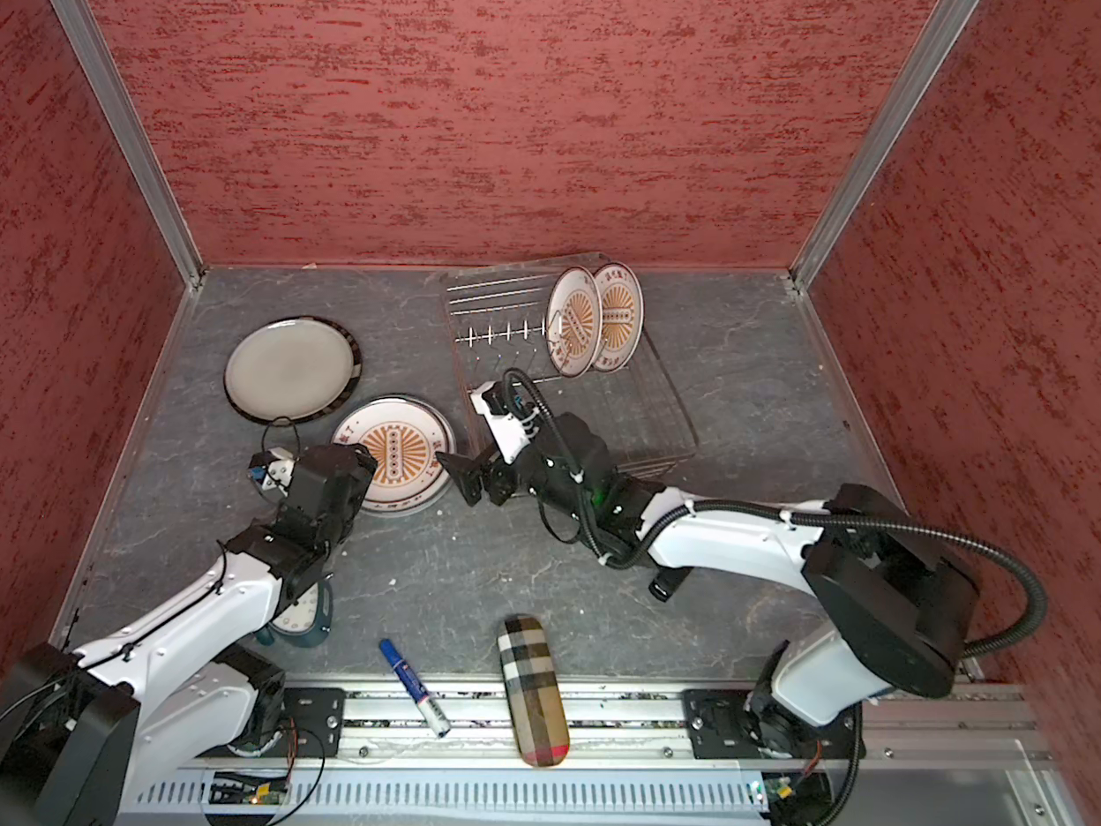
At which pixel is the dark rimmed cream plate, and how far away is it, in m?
(285, 371), 1.056 m
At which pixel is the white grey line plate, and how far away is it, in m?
(296, 369), 1.057 m
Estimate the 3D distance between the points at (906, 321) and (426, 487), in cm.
79.0
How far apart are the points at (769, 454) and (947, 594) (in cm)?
56.1
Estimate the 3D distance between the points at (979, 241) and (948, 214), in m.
0.073
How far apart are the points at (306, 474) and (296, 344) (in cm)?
46.2
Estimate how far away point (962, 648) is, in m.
0.447
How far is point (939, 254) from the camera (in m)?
0.929
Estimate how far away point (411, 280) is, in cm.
124.1
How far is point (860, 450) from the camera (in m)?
1.049
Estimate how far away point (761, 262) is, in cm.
128.7
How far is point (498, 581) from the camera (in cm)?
86.6
